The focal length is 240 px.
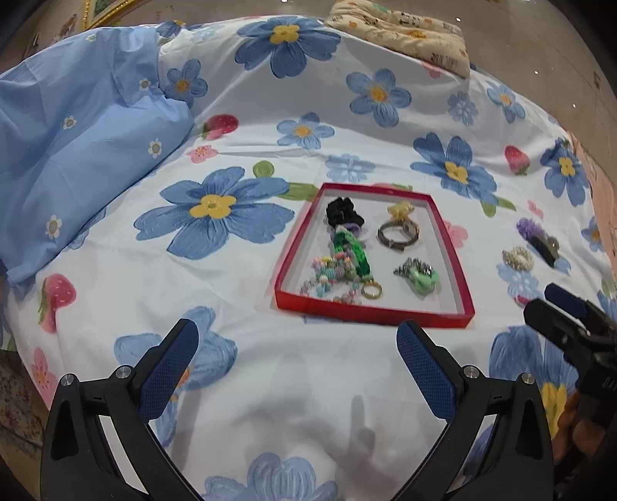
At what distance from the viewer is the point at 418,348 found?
84 millimetres

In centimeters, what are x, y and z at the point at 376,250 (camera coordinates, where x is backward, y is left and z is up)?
(-31.5, -11.0, 0.4)

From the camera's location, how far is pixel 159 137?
0.47 meters

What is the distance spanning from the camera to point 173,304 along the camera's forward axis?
224 millimetres

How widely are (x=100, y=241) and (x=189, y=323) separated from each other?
1.171ft

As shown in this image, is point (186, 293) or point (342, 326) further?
point (186, 293)

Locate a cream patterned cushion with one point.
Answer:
[401, 30]

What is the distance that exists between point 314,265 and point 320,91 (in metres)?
0.48

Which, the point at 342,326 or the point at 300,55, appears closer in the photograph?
the point at 342,326

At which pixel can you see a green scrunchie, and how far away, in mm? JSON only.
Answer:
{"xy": [420, 276], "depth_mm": 251}

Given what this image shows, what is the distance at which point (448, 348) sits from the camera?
16.1 centimetres

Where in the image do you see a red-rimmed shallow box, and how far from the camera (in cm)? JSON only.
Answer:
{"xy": [297, 246], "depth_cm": 30.3}

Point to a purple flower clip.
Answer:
(533, 231)

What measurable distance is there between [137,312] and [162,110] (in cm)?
58.1

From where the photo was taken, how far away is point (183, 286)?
9.78 inches

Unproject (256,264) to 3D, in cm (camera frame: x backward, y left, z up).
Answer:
(-29.0, 5.0, -1.4)

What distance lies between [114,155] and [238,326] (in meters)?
0.50

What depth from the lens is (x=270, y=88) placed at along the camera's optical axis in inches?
20.27

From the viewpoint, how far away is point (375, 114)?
1.691 ft

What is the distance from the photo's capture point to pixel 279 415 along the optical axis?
0.13 meters

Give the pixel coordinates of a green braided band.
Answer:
(349, 251)

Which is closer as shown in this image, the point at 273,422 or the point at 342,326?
the point at 273,422

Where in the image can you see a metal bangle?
(399, 233)
